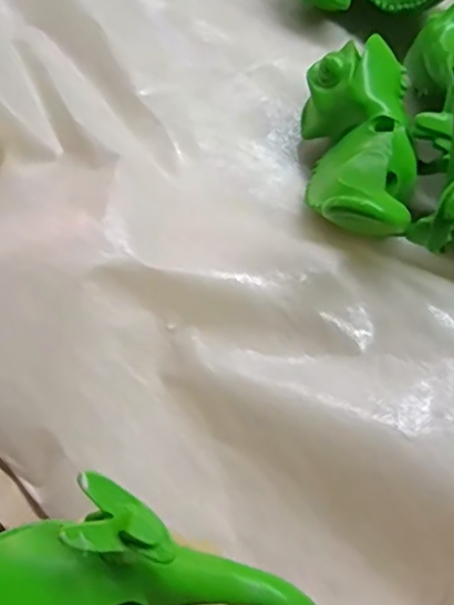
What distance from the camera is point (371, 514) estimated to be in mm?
188

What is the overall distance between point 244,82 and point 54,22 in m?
0.09

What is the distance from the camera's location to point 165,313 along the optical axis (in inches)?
8.34

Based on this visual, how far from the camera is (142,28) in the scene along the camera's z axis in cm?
28.0

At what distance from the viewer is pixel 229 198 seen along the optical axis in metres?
0.25

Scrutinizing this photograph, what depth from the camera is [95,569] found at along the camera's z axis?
12.9 cm

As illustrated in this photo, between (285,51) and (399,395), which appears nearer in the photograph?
(399,395)

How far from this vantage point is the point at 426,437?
186 mm

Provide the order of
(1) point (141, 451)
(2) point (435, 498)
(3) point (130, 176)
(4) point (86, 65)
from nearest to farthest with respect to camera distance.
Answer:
(2) point (435, 498) → (1) point (141, 451) → (3) point (130, 176) → (4) point (86, 65)

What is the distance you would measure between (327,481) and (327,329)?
1.94 inches

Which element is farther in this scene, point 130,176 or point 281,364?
point 130,176

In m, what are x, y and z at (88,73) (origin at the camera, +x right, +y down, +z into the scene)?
(-0.059, -0.097, 0.271)

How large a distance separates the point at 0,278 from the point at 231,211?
87 mm

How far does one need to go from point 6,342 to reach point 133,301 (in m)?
0.04

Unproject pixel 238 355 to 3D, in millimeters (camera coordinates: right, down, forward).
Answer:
(4, 17, 206)

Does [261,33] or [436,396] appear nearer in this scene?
[436,396]

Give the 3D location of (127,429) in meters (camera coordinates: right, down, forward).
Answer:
(-0.032, 0.041, 0.204)

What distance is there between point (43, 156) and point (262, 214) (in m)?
0.09

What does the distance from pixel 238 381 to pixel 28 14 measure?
19.8 cm

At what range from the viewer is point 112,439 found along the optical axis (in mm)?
203

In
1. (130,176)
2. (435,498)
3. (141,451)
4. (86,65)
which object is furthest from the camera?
(86,65)

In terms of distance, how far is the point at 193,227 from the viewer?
231 mm

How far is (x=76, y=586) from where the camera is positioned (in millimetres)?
127
